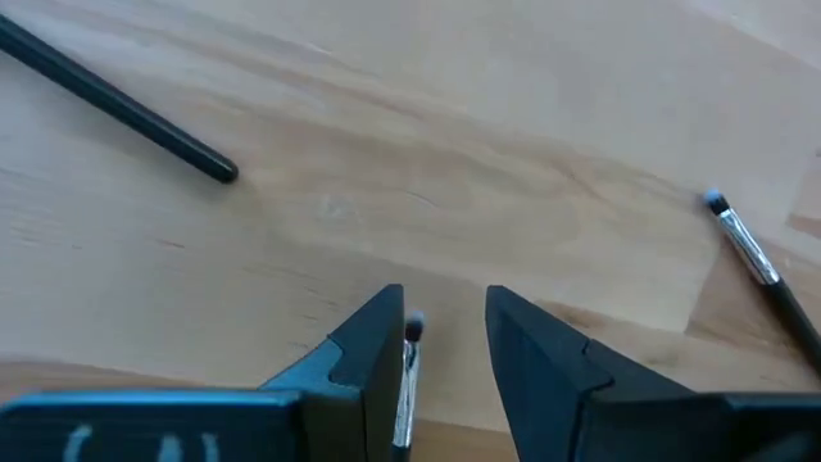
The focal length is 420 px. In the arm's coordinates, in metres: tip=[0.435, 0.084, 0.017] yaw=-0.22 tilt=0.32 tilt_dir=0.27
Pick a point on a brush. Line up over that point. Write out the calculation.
Brush: at (771, 282)
Where the gripper would land: (443, 299)
Gap right in the picture ≈ 0.105 m
Gap up in the picture ≈ -0.001 m
Picture right, in the arm's axes = (cos(yaw), sin(yaw)) = (cos(-0.22), sin(-0.22)) = (0.976, -0.218)
Picture up, in the arm's axes = (-sin(yaw), cos(yaw)) = (0.218, 0.976)
Move = gap right × picture right + gap up × picture up = 0.105 × (0.976, -0.218) + (-0.001) × (0.218, 0.976) = (0.102, -0.024) m
Target = tip + move = (0.435, 0.084) + (0.102, -0.024) = (0.537, 0.060) m
Length of the move = √(0.102² + (-0.024)²) = 0.105 m
Lined up before the move (within 0.02 m)? 0.105 ≥ 0.02, so no
